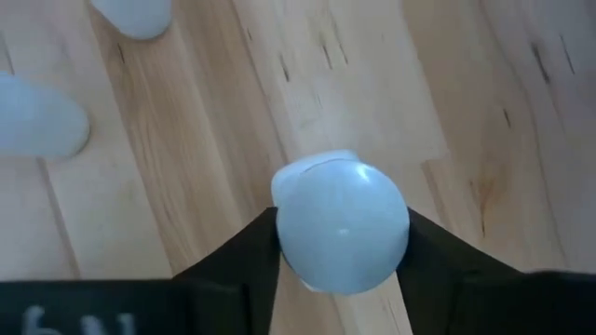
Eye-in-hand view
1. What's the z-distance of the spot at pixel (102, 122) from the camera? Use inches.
About 6.4 in from the camera.
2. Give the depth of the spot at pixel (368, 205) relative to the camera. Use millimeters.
It's 86 mm away.
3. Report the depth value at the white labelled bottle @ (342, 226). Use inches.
Roughly 3.4 in from the viewpoint.
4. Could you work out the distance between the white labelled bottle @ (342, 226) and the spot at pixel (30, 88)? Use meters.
Around 0.139 m, point to point.
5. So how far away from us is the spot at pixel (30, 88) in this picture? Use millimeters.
The camera is 124 mm from the spot at pixel (30, 88).
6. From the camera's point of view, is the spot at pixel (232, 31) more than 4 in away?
Yes
